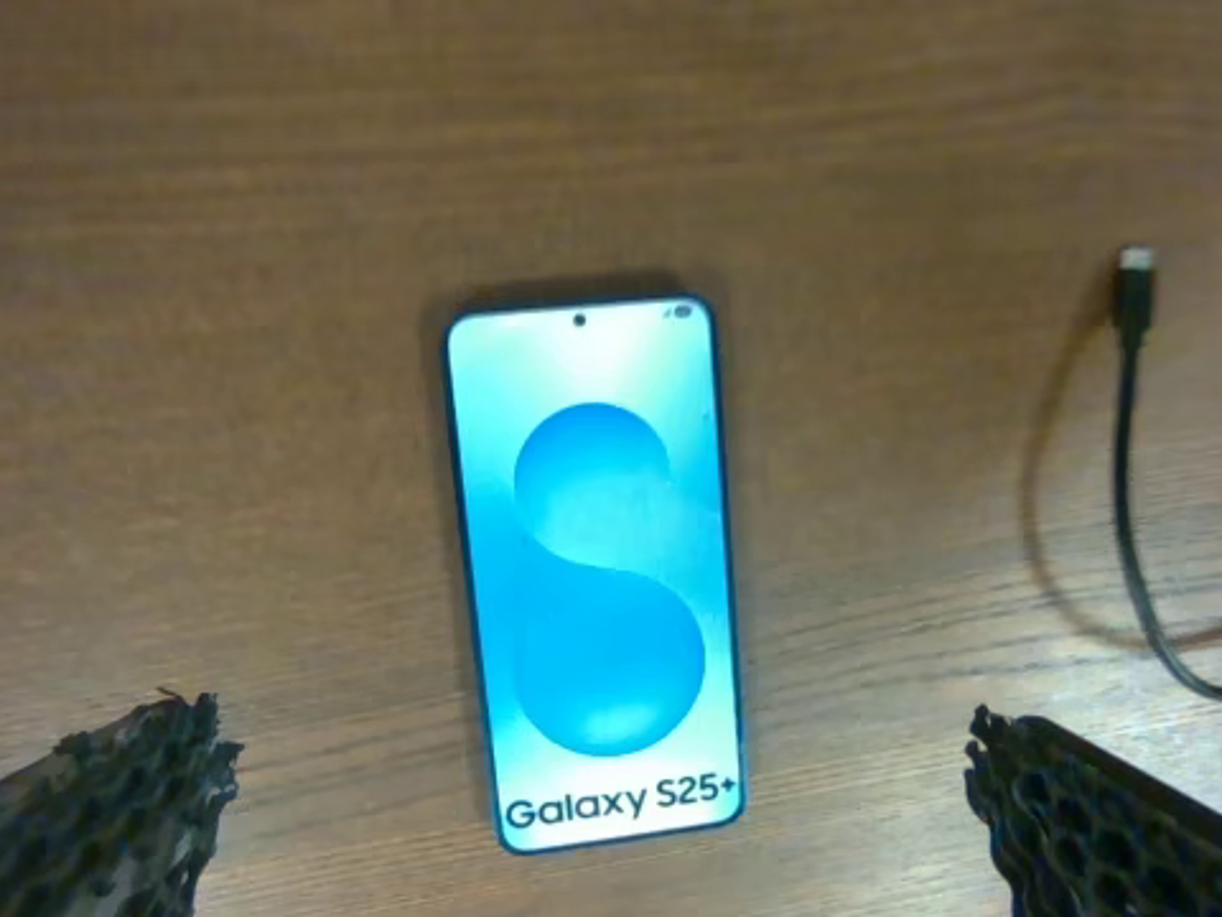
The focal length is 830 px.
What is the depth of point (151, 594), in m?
0.228
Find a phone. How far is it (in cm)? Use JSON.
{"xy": [584, 408], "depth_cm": 23.0}
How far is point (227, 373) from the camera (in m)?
0.225
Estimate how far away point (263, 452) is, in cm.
22.8
